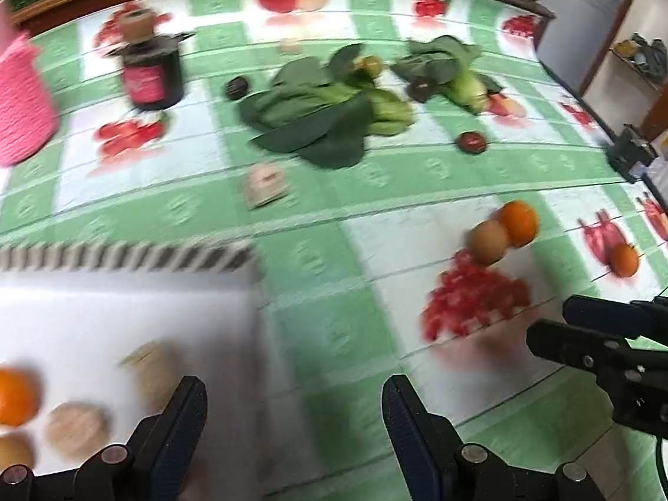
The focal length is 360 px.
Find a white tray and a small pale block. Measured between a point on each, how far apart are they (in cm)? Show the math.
White tray: at (88, 315), depth ≈ 18.0 cm
Small pale block: at (265, 185), depth ≈ 20.7 cm
Offset across the image ≈ 12.4 cm
Depth offset = 20.7 - 18.0 = 2.7 cm
Distance = sqrt(offset across the image^2 + depth offset^2) = sqrt(12.4^2 + 2.7^2) = 12.7 cm
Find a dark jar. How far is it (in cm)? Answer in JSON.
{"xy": [152, 73], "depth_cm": 24.3}
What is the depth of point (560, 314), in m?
0.207
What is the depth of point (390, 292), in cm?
20.6
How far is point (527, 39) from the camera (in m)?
0.410
